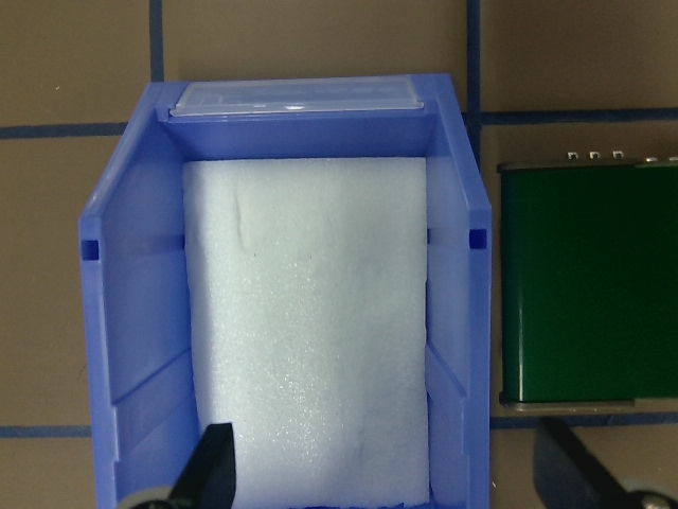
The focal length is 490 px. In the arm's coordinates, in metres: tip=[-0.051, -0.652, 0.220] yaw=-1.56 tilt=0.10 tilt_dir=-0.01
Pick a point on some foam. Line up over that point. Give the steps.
Foam: pixel (307, 248)
Spot straight below the gripper: (361, 332)
Error right in the picture ≈ -0.036 m
Error up in the picture ≈ 0.061 m
Picture right, in the arm's axes = (cos(yaw), sin(yaw)) = (cos(-1.56), sin(-1.56)) = (0.011, -1.000)
Picture up, in the arm's axes = (-sin(yaw), cos(yaw)) = (1.000, 0.011)
Move = error right × picture right + error up × picture up = -0.036 × (0.011, -1.000) + 0.061 × (1.000, 0.011) = (0.061, 0.037) m
Goal = tip + move = (-0.051, -0.652) + (0.061, 0.037) = (0.010, -0.615) m
Length of the move = √(0.061² + 0.037²) = 0.071 m
Lined up to begin with (within 0.02 m)? 0.071 ≥ 0.02, so no
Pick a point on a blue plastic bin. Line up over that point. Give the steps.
Blue plastic bin: pixel (132, 262)
Spot straight below the gripper: (361, 332)
Error right in the picture ≈ -0.129 m
Error up in the picture ≈ 0.055 m
Picture right, in the arm's axes = (cos(yaw), sin(yaw)) = (cos(-1.56), sin(-1.56)) = (0.011, -1.000)
Picture up, in the arm's axes = (-sin(yaw), cos(yaw)) = (1.000, 0.011)
Move = error right × picture right + error up × picture up = -0.129 × (0.011, -1.000) + 0.055 × (1.000, 0.011) = (0.054, 0.130) m
Goal = tip + move = (-0.051, -0.652) + (0.054, 0.130) = (0.003, -0.522) m
Length of the move = √(0.054² + 0.130²) = 0.141 m
Lined up to begin with (within 0.02 m)? 0.141 ≥ 0.02, so no
